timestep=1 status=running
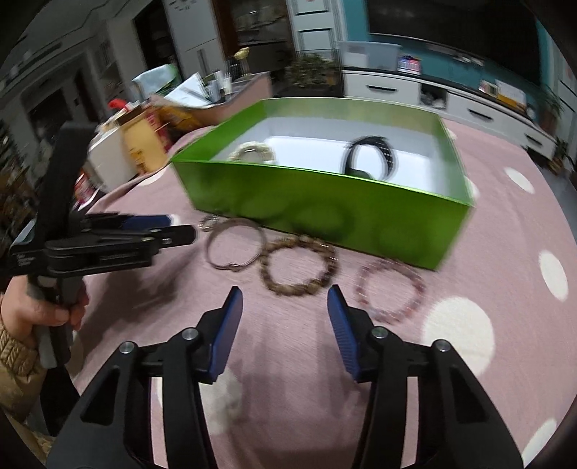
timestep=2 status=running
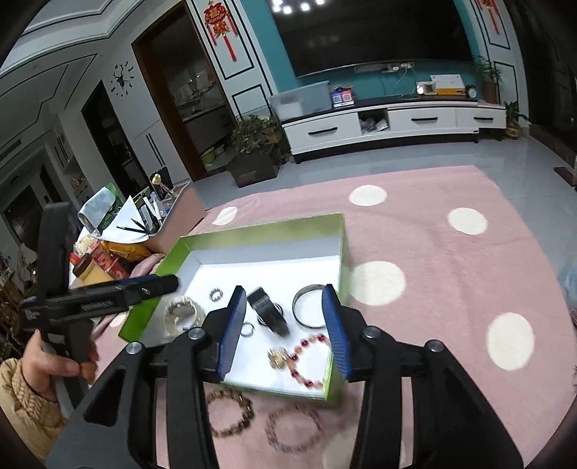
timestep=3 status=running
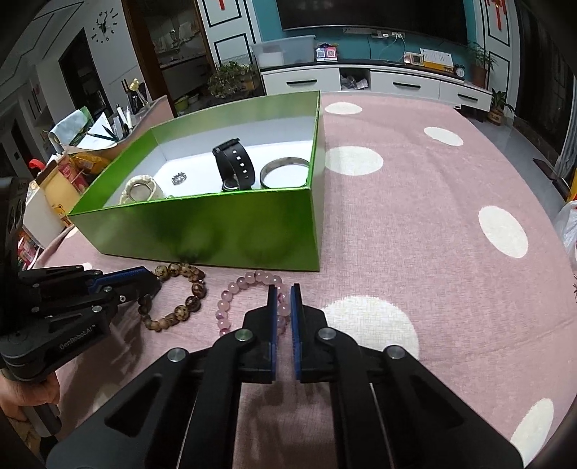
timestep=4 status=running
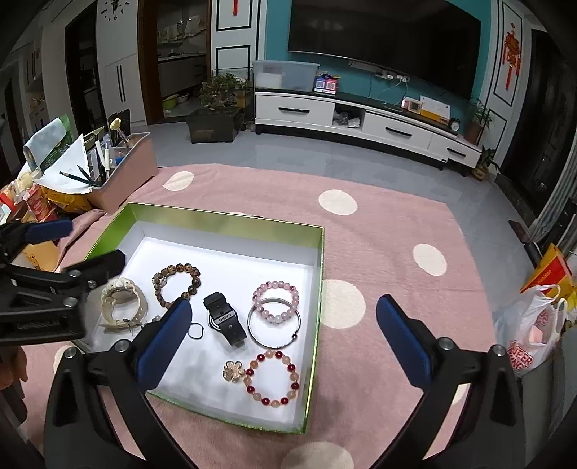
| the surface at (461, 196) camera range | 134 cm. |
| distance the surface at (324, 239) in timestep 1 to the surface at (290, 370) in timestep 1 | 11 cm. |
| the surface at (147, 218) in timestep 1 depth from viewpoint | 21 cm. |
